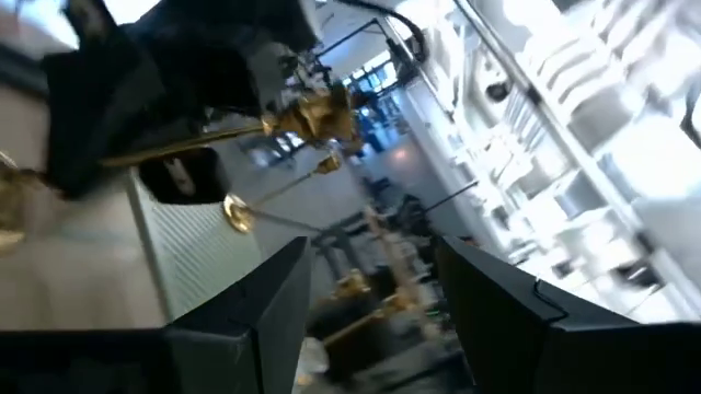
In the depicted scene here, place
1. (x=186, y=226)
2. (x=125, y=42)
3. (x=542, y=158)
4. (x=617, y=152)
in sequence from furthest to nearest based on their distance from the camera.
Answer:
(x=542, y=158)
(x=617, y=152)
(x=186, y=226)
(x=125, y=42)

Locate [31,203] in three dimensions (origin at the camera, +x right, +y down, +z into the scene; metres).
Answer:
(-0.404, 0.010, 0.447)

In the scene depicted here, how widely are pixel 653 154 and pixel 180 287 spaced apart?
3.227 m

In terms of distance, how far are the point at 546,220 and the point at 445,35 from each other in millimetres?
2371

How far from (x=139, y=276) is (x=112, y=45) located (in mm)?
449

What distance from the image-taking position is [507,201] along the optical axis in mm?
4175

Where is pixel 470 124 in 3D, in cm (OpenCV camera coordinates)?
(153.8, -89.7, 450.1)

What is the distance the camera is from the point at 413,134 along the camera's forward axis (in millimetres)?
4725

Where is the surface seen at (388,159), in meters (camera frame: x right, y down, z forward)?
(0.519, -0.473, 4.723)

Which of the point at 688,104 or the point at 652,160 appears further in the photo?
the point at 652,160

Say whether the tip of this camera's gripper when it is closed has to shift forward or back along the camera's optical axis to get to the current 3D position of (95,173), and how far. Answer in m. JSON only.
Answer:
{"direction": "forward", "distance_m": 0.068}

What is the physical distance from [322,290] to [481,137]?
2.690 metres

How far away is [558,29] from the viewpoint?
8.084ft

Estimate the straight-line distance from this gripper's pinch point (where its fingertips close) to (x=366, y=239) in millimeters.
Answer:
3756

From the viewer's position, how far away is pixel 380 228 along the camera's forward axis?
10.510 ft

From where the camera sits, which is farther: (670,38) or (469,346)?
(670,38)

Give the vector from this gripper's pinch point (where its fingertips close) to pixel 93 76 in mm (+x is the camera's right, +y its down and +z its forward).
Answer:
(-150, -83, 82)

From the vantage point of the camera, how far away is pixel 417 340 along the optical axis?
10.172 ft

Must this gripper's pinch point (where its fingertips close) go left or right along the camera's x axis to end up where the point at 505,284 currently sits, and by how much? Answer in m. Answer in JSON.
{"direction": "right", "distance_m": 0.022}

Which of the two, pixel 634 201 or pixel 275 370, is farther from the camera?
pixel 634 201

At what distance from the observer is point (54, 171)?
0.556 ft

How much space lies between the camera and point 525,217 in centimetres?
379.6

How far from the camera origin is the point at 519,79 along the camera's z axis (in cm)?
281.6

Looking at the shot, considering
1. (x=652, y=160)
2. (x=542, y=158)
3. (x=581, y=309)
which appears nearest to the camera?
(x=581, y=309)

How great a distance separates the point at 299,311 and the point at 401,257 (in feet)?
10.500

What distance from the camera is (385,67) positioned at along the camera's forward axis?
15.073ft

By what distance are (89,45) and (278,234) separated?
3049 millimetres
